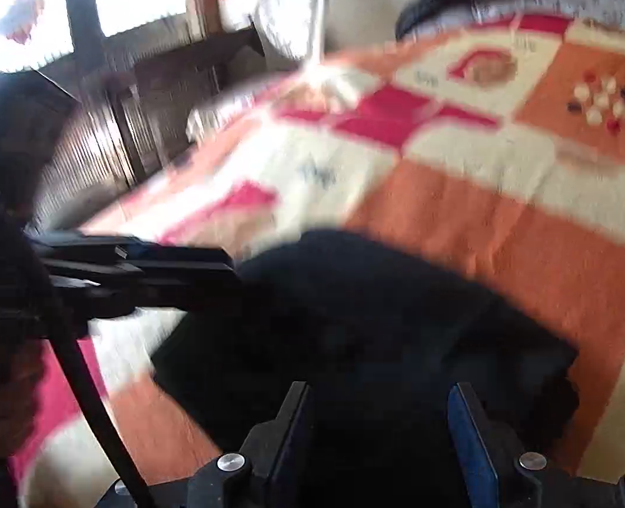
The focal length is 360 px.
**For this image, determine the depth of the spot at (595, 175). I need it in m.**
0.229

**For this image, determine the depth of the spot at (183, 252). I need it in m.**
0.195

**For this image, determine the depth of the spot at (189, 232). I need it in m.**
0.387

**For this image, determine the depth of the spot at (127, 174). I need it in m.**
2.267

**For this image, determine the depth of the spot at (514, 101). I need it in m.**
0.539

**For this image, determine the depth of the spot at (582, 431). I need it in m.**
0.134

